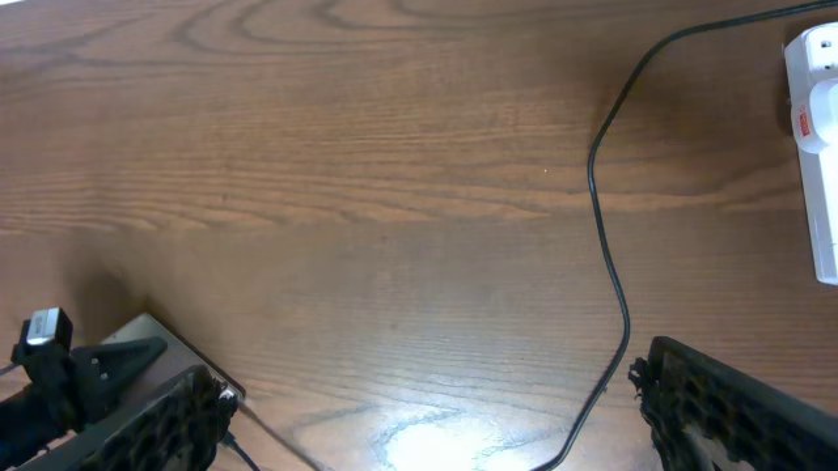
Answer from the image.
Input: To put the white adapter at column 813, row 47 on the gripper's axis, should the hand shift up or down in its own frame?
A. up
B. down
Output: A
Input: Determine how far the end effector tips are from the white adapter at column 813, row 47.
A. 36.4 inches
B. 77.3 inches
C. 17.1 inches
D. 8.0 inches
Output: C
